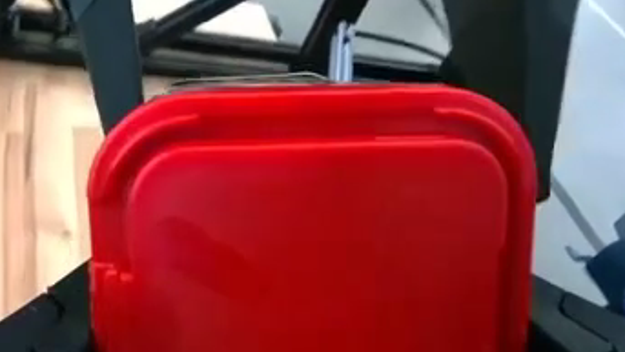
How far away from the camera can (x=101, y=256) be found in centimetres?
6.0

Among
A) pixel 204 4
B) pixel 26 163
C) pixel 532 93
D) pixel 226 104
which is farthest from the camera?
pixel 204 4

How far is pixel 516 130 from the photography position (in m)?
0.066

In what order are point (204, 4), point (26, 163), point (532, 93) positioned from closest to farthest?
point (532, 93) < point (26, 163) < point (204, 4)

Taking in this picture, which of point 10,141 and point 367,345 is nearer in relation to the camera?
point 367,345

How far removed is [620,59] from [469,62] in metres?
3.960

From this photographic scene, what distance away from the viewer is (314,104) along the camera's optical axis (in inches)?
2.40

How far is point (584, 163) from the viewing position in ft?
8.743

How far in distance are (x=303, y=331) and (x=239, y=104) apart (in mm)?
24

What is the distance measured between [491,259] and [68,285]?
51mm

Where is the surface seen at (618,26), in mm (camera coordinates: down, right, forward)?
(-978, 1965, 4039)

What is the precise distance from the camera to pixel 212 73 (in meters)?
0.649

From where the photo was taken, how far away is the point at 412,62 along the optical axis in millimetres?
829

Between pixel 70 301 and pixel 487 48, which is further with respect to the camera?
pixel 487 48

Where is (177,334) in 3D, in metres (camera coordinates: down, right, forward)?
(0.016, -0.014, 0.061)

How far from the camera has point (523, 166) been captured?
0.065 meters

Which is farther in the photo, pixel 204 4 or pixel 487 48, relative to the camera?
pixel 204 4

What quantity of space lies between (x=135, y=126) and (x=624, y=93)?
3.698 meters

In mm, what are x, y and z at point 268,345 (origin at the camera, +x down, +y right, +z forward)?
(17, -5, 62)

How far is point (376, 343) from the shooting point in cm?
6.4

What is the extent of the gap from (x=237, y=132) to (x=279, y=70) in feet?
2.179

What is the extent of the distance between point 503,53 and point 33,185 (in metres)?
0.435

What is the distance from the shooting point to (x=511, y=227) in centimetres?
6.6
